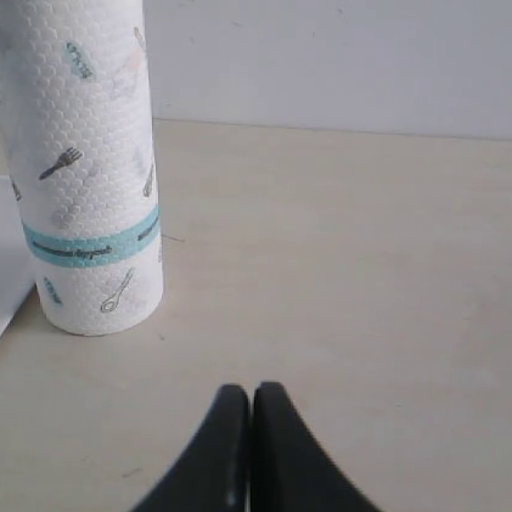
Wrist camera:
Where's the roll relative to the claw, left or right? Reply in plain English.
Horizontally, the roll is offset from the gripper to the left.

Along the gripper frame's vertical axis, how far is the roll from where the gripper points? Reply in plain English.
On the wrist cam picture, the roll is away from where the fingers aim, vertically, by 0.008 m up.

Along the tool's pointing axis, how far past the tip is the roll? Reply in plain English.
In the pointing direction, the distance still to close between the jaws and the roll is 0.214 m.

